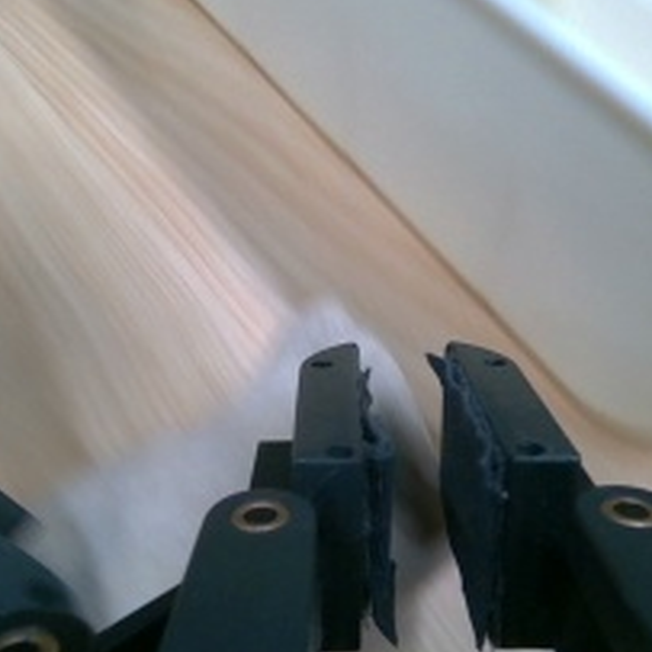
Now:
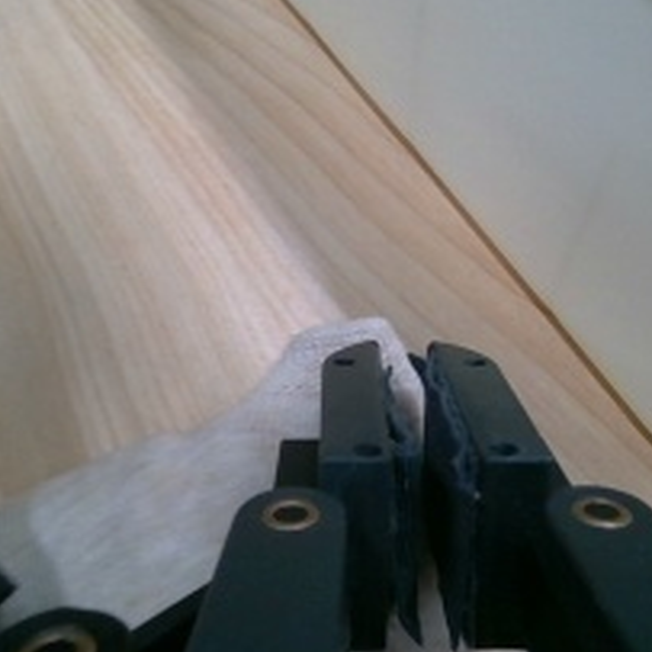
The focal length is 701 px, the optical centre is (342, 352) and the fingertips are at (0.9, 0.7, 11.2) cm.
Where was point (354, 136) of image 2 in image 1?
[302, 159]
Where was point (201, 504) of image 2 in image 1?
[199, 496]
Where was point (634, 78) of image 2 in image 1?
[528, 116]
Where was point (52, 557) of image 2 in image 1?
[88, 537]
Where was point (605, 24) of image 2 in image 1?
[500, 72]
